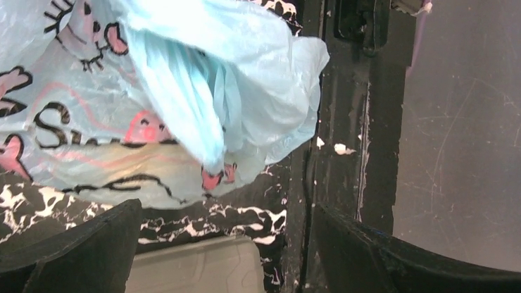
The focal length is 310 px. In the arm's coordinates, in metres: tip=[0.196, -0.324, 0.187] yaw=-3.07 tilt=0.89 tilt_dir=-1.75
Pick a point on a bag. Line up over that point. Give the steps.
Bag: at (133, 98)
Going straight down, the gripper lands at: (198, 195)
Gap right in the picture ~ -0.044 m
Gap up in the picture ~ 0.062 m
Picture right, in the arm's axes = (cos(yaw), sin(yaw)) = (cos(-3.07), sin(-3.07)) = (-0.997, -0.072)
Picture up, in the arm's axes = (-sin(yaw), cos(yaw)) = (0.072, -0.997)
Move = gap right * picture right + gap up * picture up = -0.044 * (-0.997, -0.072) + 0.062 * (0.072, -0.997) = (0.048, -0.059) m
Goal = tip + move = (0.196, -0.324) + (0.048, -0.059) = (0.244, -0.383) m
Length of the move = sqrt(0.048**2 + (-0.059)**2) = 0.076 m
Lined up before moving (within 0.02 m)? 0.076 >= 0.02, so no
